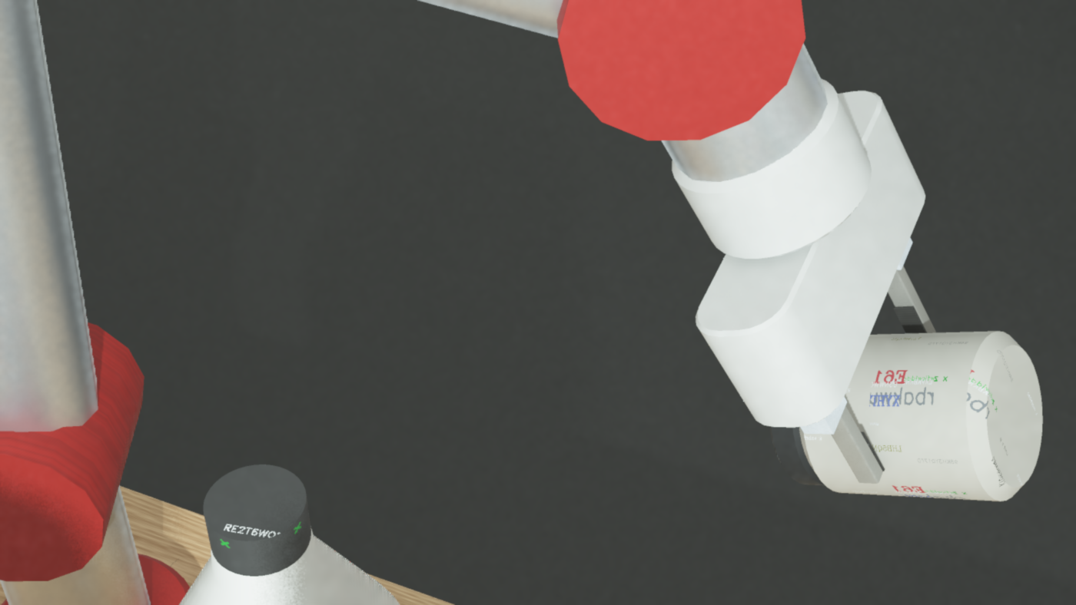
depth to the spot at pixel column 666, row 507 (inches) = 64.2
sensor-to-jar near column 932, row 419 distance (inches) = 22.7
the spot at pixel column 476, row 157 depth (inches) = 85.8
d(the spot at pixel column 666, row 507, the spot at pixel column 476, row 157) (inches) = 30.0
depth of the spot at pixel column 393, row 276 (inches) = 76.8
estimated depth of the spot at pixel column 869, row 241 (inches) = 22.1
